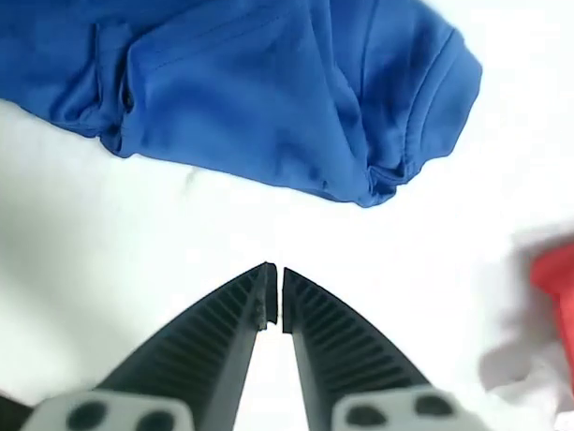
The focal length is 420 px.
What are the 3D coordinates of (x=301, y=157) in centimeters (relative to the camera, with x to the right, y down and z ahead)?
(0.7, -2.8, 20.5)

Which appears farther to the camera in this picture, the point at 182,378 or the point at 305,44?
the point at 305,44

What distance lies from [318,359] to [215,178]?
0.15 metres

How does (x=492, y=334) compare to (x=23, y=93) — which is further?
(x=492, y=334)

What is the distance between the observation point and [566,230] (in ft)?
0.76

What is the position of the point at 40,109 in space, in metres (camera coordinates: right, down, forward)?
(-0.116, -0.050, 0.204)

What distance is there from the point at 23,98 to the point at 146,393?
179 mm

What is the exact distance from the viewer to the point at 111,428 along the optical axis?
6.9cm

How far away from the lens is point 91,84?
0.20 metres

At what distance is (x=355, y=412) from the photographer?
74 millimetres

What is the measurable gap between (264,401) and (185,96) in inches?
7.59

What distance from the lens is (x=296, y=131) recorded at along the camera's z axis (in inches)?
7.89

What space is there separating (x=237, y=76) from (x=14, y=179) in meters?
0.13

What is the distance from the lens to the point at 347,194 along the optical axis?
0.20 meters

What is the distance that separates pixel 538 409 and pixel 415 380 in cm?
20.8

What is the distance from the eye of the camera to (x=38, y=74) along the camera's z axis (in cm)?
20.0

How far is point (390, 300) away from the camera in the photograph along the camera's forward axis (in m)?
0.25

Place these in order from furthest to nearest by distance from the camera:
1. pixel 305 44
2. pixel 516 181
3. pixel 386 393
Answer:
pixel 516 181
pixel 305 44
pixel 386 393

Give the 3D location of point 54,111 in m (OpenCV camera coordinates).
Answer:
(-0.109, -0.049, 0.203)

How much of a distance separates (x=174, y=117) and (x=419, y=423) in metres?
0.18

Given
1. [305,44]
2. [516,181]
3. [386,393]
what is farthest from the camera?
[516,181]

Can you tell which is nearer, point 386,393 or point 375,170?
point 386,393

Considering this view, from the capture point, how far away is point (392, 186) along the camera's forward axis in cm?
20.1
